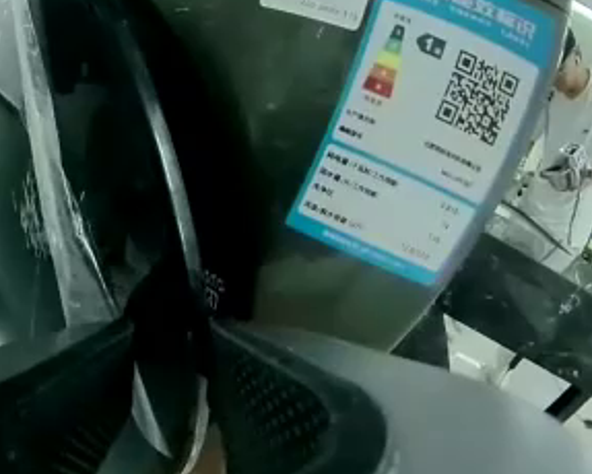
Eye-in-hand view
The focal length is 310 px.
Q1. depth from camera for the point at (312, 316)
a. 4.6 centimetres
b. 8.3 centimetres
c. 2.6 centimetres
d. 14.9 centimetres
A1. d

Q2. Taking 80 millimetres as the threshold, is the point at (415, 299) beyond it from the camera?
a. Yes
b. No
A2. a

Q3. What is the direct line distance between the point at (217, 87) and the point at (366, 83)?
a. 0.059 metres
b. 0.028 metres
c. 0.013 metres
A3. a

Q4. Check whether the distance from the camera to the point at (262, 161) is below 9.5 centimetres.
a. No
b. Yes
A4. a

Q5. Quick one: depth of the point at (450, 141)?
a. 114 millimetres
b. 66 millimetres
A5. a

